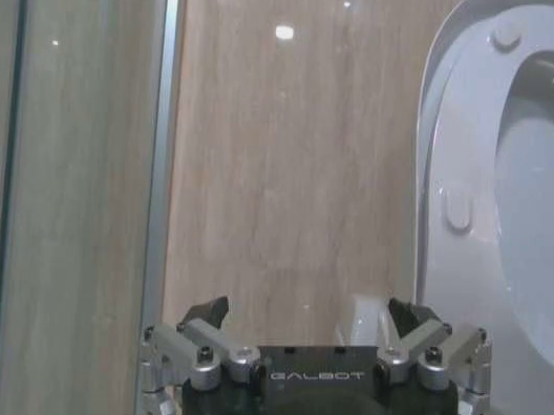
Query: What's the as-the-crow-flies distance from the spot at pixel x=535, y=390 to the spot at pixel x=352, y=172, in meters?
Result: 0.435 m
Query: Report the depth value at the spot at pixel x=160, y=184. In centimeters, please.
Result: 69.2 cm
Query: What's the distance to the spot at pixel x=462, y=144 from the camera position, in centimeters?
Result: 39.2 cm
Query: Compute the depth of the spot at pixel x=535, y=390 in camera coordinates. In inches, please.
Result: 13.8 in
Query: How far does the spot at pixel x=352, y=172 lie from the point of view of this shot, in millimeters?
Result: 715 mm
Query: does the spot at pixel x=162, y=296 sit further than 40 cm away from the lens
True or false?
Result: True
